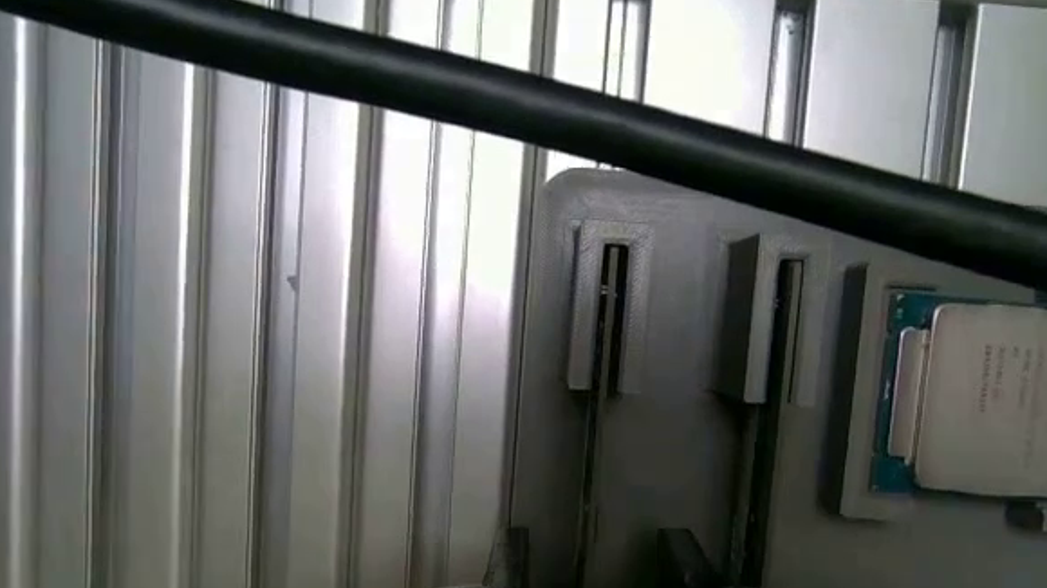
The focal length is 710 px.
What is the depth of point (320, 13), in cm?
16.8
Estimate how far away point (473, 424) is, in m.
0.17
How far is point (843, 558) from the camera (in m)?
0.17
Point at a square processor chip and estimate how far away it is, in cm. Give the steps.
Location: (995, 388)
Edges: (984, 495), (1003, 303)
Span in pixels = sqrt((1003 - 984)**2 + (495 - 303)**2) = 193 px
Physical span ~ 4.3 cm
Distance from the camera = focal length * physical span / span in pixels = 710 * 4.3 / 193 = 15.8 cm
